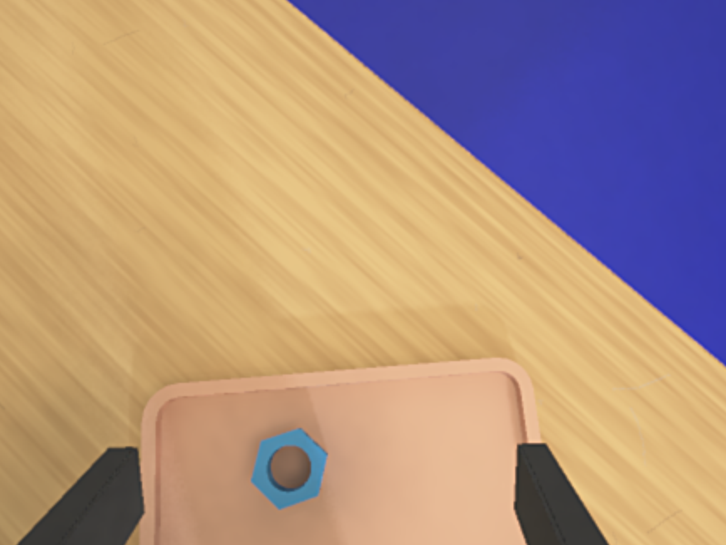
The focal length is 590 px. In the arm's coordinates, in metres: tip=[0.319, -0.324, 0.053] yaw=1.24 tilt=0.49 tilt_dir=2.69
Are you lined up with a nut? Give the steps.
Nut: pixel (273, 485)
Where the gripper would land: (335, 450)
Offset right in the image ≈ -0.023 m
Offset up in the image ≈ -0.012 m
Image right, in the arm's axes = (cos(yaw), sin(yaw)) = (cos(1.24), sin(1.24)) = (0.325, 0.946)
Image up, in the arm's axes = (-sin(yaw), cos(yaw)) = (-0.946, 0.325)
Move = offset right · image right + offset up · image up = -0.023 · (0.325, 0.946) + (-0.012) · (-0.946, 0.325) = (0.004, -0.026) m
New position = tip + move = (0.319, -0.324) + (0.004, -0.026) = (0.323, -0.350) m
Distance to move = √(0.004² + (-0.026)²) = 0.026 m
Lined up (within 0.02 m)? 0.026 ≥ 0.02, so no
